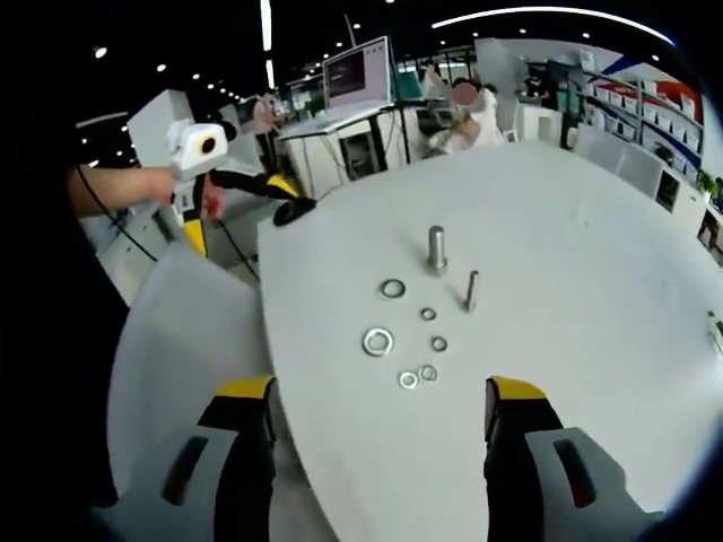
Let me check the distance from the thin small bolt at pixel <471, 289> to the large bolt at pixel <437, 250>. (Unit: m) My estimate is 0.07m.
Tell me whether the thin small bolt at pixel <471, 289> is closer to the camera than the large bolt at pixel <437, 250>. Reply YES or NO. YES.
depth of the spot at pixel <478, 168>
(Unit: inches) Somewhere near 22in.
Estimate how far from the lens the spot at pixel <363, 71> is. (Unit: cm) Close to 56cm.
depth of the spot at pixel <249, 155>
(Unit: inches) Close to 46in.
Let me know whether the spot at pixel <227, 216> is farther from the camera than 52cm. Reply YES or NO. YES.
